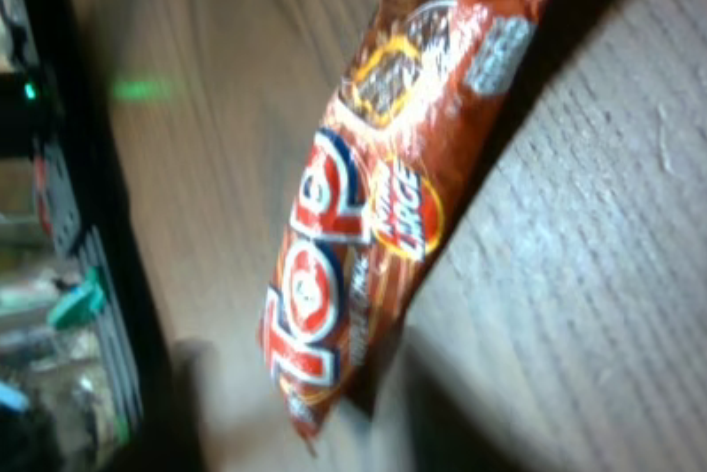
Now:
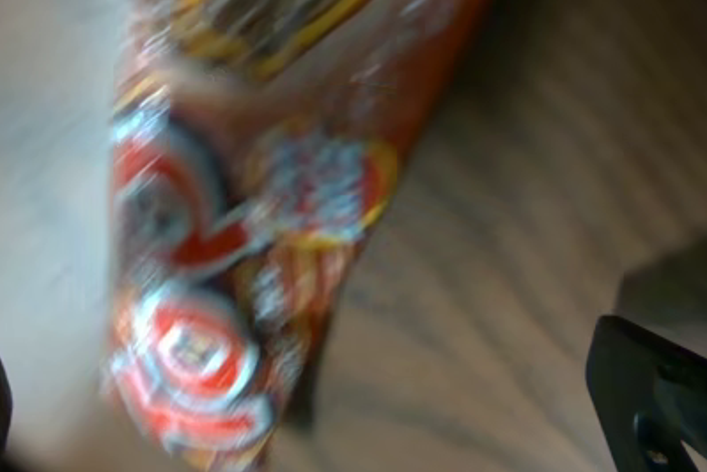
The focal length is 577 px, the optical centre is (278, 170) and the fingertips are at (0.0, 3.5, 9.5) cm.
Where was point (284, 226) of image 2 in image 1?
[381, 228]
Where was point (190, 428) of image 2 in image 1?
[288, 352]
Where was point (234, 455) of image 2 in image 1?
[303, 389]
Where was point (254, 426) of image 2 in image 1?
[321, 374]
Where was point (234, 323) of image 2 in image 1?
[332, 283]
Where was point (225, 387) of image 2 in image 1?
[314, 329]
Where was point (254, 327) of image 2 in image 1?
[344, 293]
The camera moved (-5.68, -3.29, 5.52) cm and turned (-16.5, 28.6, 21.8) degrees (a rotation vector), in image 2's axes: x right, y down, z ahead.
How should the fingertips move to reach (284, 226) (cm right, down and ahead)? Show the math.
In image 1: (381, 228)
Lens distortion: small
Corrected for the turn = (381, 228) rotated by (16.5, -28.6, -21.8) degrees = (71, 73)
Shift in x = 71 - 284 = -213 px
Pixels from centre = 71 - 278 = -207 px
Depth = (focal length * move right - pixels from centre * move ahead) / shift = (577 * (-5.68) - (-207) * 5.52) / (-213) = (-3277.36 - (-1142.64)) / (-213) = -2134.72 / (-213) = 10.0 cm
Right of the camera = (x - centre x) * depth / focal length = (284 - 278) * 10.0 / 577 = 0.1 cm
Down from the camera = (y - centre y) * depth / focal length = (226 - 170) * 10.0 / 577 = 1.0 cm
Offset = (right, down, depth) - fingertips = (0.1, 1.0, 10.0) - (0.0, 3.5, 9.5) = (0.1, -2.5, 0.5) cm
Between the fingers? no
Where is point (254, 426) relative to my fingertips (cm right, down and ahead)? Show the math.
In image 1: (321, 374)
Lens distortion: small
Corrected for the turn = (321, 374) rotated by (16.5, -28.6, -21.8) degrees = (74, 233)
Shift in y = 233 - 426 = -193 px
Pixels from centre = 233 - 170 = 63 px
Depth = (focal length * move down - pixels from centre * move ahead) / shift = (577 * (-3.29) - 63 * 5.52) / (-193) = (-1898.33 - 347.76) / (-193) = -2246.09 / (-193) = 11.6 cm
Right of the camera = (x - centre x) * depth / focal length = (254 - 278) * 11.6 / 577 = -0.5 cm
Down from the camera = (y - centre y) * depth / focal length = (426 - 170) * 11.6 / 577 = 5.1 cm
Offset = (right, down, depth) - fingertips = (-0.5, 5.1, 11.6) - (0.0, 3.5, 9.5) = (-0.5, 1.6, 2.1) cm
Between the fingers? no
